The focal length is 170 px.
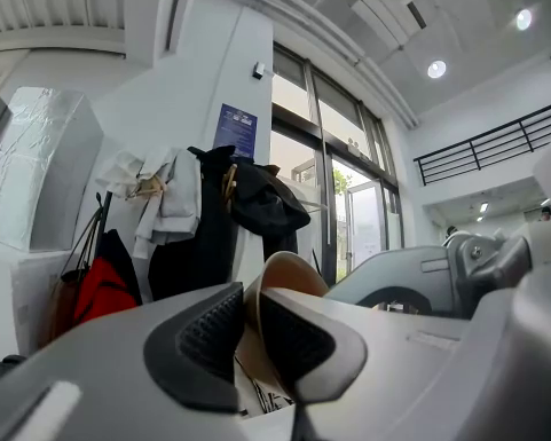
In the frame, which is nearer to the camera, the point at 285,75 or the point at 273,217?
the point at 273,217

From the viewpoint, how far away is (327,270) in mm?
1903

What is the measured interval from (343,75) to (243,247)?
4.413 metres

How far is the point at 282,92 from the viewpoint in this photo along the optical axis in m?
2.153

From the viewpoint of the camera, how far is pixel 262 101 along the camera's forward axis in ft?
4.402

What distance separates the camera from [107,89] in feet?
2.030

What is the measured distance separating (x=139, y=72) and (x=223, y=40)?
1068 millimetres

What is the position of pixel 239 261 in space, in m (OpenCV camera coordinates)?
(-0.121, 0.146, 0.590)

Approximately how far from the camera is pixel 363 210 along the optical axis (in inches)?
131.20

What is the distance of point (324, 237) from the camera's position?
197.5 centimetres

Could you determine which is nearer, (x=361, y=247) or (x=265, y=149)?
(x=265, y=149)

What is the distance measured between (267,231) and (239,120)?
990mm

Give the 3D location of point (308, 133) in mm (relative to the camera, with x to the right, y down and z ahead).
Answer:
(455, -1110, 2068)

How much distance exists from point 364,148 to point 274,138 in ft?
7.832

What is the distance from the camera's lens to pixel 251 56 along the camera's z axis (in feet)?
4.502

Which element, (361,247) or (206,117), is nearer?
(206,117)

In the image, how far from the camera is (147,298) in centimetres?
71.4

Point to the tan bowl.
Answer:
(285,268)
